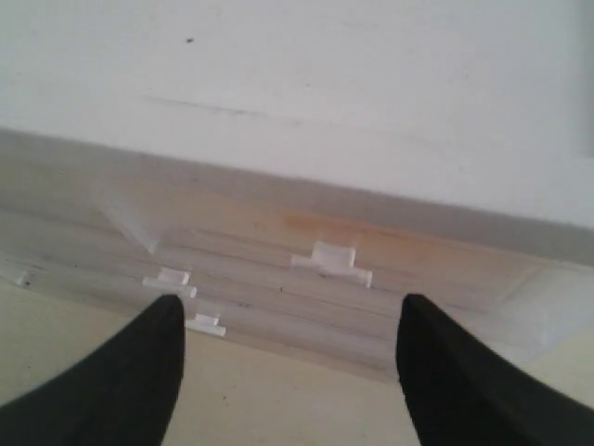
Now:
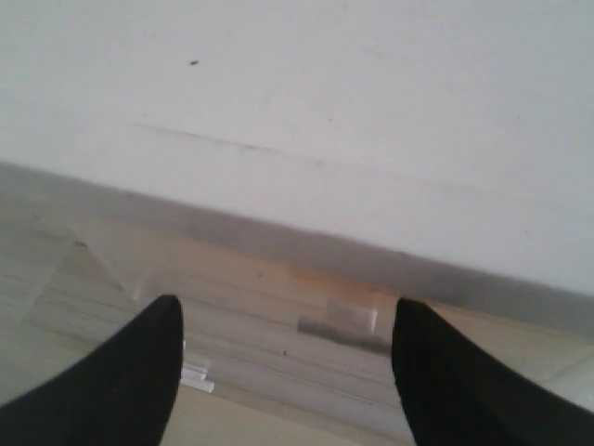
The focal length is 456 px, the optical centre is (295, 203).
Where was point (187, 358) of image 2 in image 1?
[200, 307]
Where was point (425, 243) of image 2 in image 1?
[382, 183]
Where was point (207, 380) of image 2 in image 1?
[219, 325]
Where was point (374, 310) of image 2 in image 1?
[353, 249]
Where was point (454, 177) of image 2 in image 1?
[408, 129]
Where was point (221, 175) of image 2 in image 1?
[217, 136]
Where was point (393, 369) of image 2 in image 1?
on the gripper
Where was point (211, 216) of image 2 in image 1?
[211, 171]
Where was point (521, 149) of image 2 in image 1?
[465, 102]
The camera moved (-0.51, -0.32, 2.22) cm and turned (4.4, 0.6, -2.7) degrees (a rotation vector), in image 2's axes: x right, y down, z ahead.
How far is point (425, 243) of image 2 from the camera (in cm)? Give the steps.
Match in image 1: (382, 183)
Lens distortion: small
With the camera's turn undone = (382, 183) rotated by (-4.4, -0.6, 2.7) degrees = (377, 222)
Parallax in x = 377 - 425 = -48 px
Pixels from centre = 377 - 295 = 82 px
Depth = (focal length * move right - pixels from centre * move ahead) / parallax = (456 * (-0.51) - 82 * 2.22) / (-48) = (-232.56 - 182.04) / (-48) = -414.6 / (-48) = 8.6 cm
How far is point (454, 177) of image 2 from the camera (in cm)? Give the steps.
Match in image 1: (408, 129)
Lens distortion: small
With the camera's turn undone = (408, 129) rotated by (-4.4, -0.6, 2.7) degrees = (404, 170)
Parallax in x = 404 - 454 = -50 px
Pixels from centre = 404 - 295 = 109 px
Depth = (focal length * move right - pixels from centre * move ahead) / parallax = (456 * (-0.51) - 109 * 2.22) / (-50) = (-232.56 - 241.98) / (-50) = -474.54 / (-50) = 9.5 cm
